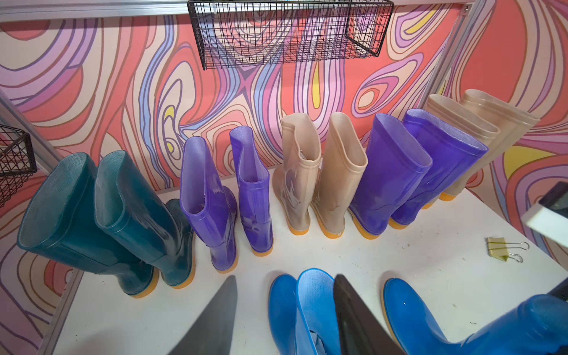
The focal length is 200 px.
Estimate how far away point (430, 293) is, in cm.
44.2
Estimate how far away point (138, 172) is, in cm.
36.7
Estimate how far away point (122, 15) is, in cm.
37.8
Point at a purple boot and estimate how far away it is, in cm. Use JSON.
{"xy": [208, 201], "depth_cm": 28.1}
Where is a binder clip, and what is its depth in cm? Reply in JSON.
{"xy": [498, 249], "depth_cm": 49.9}
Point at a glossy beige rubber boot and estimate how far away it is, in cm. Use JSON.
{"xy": [294, 176], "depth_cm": 39.4}
